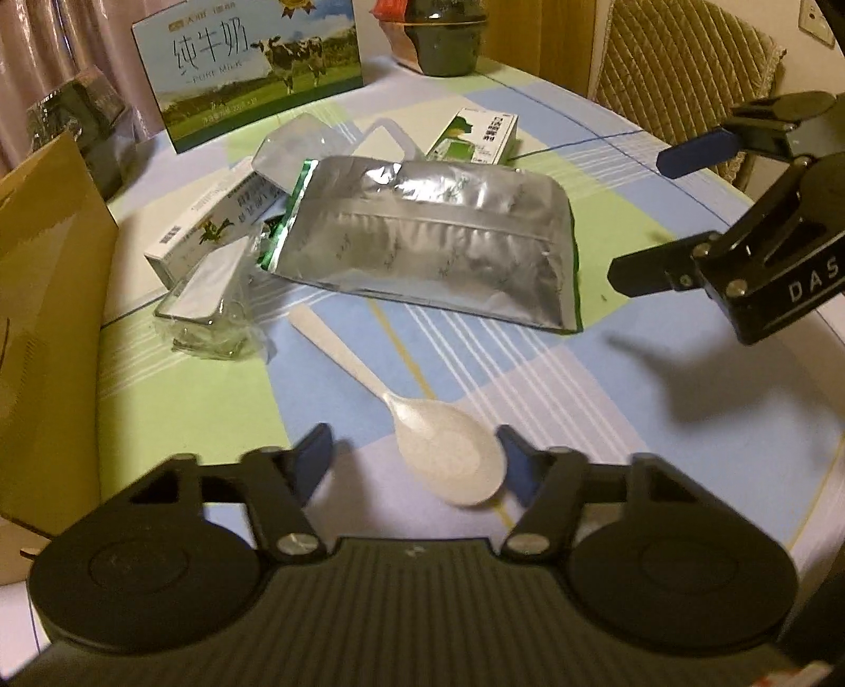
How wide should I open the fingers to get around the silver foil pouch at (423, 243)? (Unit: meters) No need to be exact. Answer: 0.08 m.
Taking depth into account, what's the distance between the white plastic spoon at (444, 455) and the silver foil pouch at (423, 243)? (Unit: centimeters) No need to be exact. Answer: 11 cm.
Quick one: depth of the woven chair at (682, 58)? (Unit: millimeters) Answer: 511 mm.
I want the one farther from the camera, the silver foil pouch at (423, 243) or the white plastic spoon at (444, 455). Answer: The silver foil pouch.
